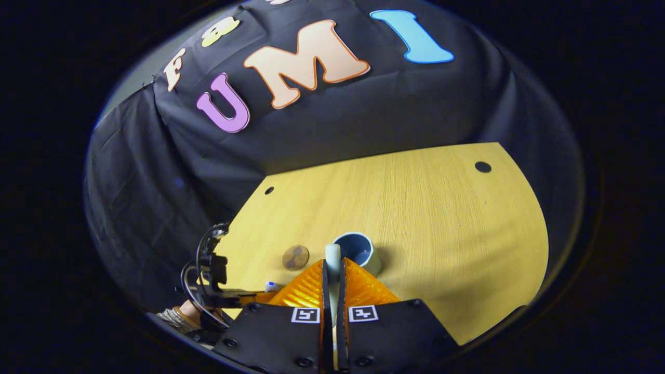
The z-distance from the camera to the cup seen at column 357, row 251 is 31 centimetres.
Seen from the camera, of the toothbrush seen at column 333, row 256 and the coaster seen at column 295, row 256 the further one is the coaster.
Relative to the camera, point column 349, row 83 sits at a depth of 43 centimetres.
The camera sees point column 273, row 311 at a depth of 6 centimetres.
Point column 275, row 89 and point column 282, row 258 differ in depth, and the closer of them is point column 282, row 258.
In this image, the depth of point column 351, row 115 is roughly 51 centimetres.
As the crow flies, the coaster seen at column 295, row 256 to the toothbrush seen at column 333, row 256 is 32 centimetres.
